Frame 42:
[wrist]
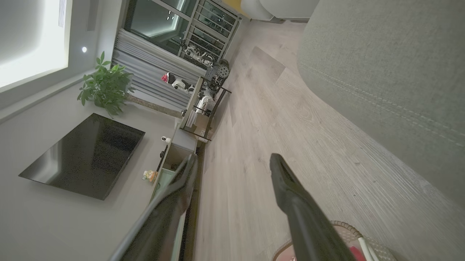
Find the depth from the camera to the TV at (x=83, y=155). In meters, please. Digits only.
1.9
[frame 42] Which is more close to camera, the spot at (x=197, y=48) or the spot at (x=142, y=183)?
spot at (x=142, y=183)
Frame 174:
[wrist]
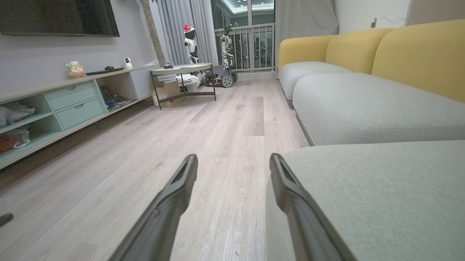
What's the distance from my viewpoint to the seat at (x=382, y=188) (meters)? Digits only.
0.3
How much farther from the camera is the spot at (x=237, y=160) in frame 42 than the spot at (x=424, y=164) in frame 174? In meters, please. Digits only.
1.1
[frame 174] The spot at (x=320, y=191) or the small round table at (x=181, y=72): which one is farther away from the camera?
small round table at (x=181, y=72)
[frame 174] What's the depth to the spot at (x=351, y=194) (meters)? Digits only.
0.3
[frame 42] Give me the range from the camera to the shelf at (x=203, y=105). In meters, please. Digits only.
3.1
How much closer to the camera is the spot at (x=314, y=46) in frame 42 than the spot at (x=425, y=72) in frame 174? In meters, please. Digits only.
0.6
